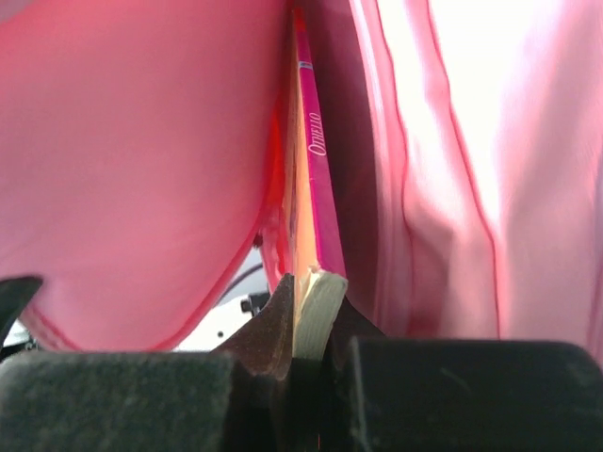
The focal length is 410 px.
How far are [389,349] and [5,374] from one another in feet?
0.104

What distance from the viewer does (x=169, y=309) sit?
24.6 centimetres

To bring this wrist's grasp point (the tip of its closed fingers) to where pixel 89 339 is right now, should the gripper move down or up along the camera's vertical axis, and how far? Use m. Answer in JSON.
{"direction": "down", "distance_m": 0.042}

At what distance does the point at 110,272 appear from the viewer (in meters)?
0.205

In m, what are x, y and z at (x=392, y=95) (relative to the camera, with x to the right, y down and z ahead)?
(0.028, -0.040, 0.123)

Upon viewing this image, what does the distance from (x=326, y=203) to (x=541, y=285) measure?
0.217ft

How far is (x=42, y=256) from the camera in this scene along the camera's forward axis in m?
0.180

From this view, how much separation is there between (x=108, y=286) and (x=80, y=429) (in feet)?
0.651

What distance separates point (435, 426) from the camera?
0.097 ft

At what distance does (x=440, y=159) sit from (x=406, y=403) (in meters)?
0.095

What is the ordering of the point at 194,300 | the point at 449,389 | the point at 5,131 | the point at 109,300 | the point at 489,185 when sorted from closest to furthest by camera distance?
the point at 449,389, the point at 489,185, the point at 5,131, the point at 109,300, the point at 194,300

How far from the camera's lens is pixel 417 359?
0.109 ft

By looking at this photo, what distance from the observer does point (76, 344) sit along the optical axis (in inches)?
8.84

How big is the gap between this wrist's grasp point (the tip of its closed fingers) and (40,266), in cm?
12.4

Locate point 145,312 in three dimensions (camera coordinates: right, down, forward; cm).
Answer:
(-9.0, 5.0, 23.8)

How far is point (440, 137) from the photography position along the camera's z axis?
114 mm

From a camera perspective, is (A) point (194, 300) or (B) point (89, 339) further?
(A) point (194, 300)

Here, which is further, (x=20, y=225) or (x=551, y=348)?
(x=20, y=225)

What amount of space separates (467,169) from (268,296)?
1.167ft

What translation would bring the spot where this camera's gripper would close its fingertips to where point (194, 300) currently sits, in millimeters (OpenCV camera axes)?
(-70, 26, 106)

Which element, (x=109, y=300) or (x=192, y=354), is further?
(x=109, y=300)

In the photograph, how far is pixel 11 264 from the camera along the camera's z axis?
0.574 ft

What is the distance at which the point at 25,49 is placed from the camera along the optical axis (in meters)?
0.125

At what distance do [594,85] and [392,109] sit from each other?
0.051 m

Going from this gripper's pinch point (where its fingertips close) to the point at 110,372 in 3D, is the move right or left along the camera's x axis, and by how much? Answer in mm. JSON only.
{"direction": "left", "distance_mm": 19}

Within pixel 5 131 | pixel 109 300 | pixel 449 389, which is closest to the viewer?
pixel 449 389

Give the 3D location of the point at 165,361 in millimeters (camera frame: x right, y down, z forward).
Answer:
(-11, 11, 34)
